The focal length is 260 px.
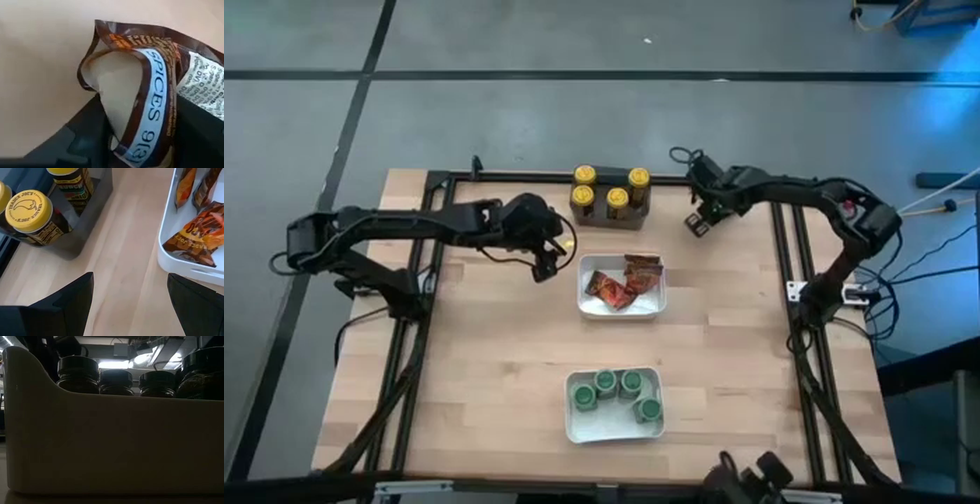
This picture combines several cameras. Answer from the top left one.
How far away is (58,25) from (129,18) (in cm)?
3.6

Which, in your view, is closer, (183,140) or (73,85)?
(183,140)

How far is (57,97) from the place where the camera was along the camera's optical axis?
5.15 inches

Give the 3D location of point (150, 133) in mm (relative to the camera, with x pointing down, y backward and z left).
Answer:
(14, -79, -11)

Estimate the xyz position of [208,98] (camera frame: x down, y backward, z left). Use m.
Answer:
(0.006, -0.105, -0.038)

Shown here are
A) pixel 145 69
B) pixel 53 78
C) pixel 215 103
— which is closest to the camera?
pixel 145 69

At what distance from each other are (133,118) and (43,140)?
71mm

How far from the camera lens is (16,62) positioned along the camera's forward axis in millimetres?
122

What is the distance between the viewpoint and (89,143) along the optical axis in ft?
0.212

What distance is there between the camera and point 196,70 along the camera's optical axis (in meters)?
0.106

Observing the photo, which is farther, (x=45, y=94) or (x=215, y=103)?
(x=45, y=94)

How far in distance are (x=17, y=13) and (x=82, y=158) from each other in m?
0.087

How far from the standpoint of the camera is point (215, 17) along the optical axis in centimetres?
14.7

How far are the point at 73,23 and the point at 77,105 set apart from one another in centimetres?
4.1

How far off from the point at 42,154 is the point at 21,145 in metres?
0.078

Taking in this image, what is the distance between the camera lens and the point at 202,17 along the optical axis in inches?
5.69

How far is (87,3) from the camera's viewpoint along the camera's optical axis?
126 mm

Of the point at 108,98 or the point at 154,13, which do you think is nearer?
the point at 108,98

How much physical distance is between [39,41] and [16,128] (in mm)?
44

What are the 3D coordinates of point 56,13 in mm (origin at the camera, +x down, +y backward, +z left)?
(-34, -123, 27)

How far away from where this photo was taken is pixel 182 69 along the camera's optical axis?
10.3 centimetres

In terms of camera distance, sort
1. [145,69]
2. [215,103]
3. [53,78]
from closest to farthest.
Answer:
[145,69]
[215,103]
[53,78]

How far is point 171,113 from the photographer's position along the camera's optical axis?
8.2cm
